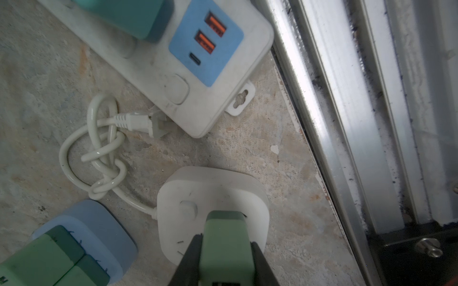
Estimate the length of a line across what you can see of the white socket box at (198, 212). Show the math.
Physical span ≈ 9.9 cm
Endpoints: (156, 219), (268, 202)
Apparent span = √((268 - 156)² + (219 - 202)²) = 113 px
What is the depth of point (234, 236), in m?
0.084
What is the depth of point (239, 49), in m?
0.092
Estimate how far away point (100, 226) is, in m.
0.179
